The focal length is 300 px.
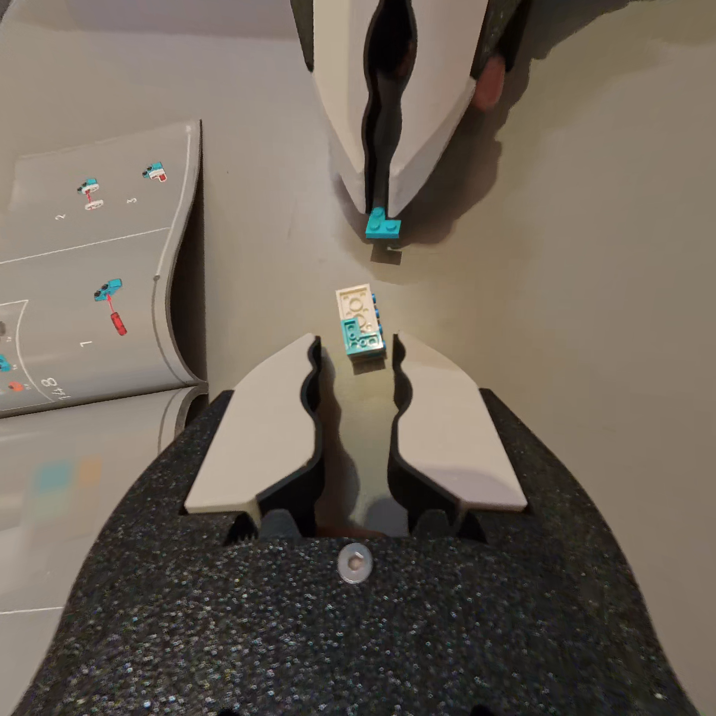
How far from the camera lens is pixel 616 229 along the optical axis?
0.150 meters

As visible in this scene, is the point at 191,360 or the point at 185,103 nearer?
the point at 191,360

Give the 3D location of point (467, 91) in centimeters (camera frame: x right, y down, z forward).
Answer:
(4.0, -9.8, 11.1)

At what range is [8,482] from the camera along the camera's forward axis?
12.8 cm

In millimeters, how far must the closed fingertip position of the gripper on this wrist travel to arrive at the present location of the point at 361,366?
15

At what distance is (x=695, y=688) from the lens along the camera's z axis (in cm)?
10.8

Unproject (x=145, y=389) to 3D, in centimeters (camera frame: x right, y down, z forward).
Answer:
(-10.4, 1.5, 14.7)

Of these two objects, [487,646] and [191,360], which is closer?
[487,646]

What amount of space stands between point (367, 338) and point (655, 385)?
0.420ft

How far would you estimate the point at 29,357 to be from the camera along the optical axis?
0.447 ft

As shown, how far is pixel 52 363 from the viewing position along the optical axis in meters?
0.136

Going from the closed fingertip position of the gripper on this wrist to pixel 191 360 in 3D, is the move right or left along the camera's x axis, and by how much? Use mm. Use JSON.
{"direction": "left", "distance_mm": 87}

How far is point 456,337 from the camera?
0.481 ft

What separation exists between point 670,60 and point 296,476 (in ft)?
0.949

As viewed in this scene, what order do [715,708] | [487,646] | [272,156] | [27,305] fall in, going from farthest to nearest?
[272,156] → [27,305] → [715,708] → [487,646]

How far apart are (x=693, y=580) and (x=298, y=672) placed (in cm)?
16.2

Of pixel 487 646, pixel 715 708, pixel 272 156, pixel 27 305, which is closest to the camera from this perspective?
pixel 487 646

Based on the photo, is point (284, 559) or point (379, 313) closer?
point (284, 559)

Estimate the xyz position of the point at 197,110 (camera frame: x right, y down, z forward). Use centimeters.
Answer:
(-10.6, -16.4, 19.9)

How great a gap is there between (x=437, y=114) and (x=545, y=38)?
5.75 inches

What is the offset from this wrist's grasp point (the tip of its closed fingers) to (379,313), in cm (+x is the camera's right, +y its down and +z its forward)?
(1.2, -1.3, 0.9)

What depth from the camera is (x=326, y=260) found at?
0.538 ft

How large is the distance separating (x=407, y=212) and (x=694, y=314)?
143mm

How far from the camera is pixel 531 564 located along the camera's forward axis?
0.053m

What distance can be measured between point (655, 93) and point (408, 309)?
184 millimetres

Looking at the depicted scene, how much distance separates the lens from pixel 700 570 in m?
0.115

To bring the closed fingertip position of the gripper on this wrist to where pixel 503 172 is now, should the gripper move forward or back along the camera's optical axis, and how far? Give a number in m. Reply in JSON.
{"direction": "forward", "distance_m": 0.020}
